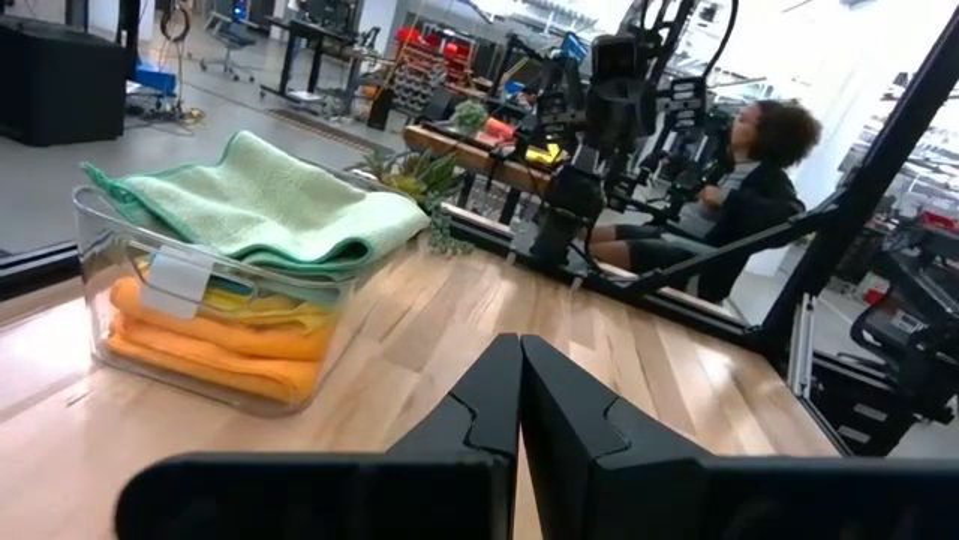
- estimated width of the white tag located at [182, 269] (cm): 3.2
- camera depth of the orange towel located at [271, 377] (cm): 31.5
